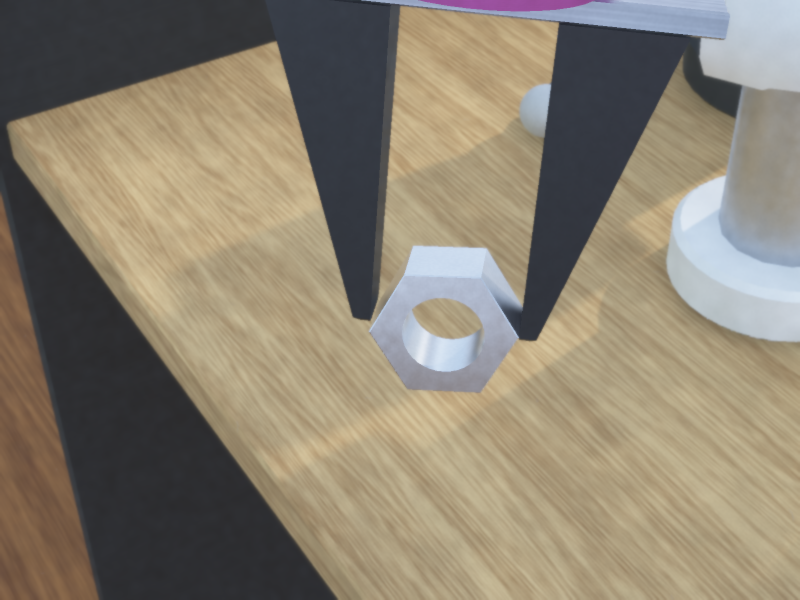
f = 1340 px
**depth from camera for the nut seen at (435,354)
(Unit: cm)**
33.9 centimeters

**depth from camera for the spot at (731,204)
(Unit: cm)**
71.9 centimeters

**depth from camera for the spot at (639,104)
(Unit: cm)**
29.5 centimeters

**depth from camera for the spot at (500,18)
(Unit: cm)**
100.0 centimeters

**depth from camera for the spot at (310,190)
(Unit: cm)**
83.1 centimeters

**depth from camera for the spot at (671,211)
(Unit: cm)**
81.2 centimeters

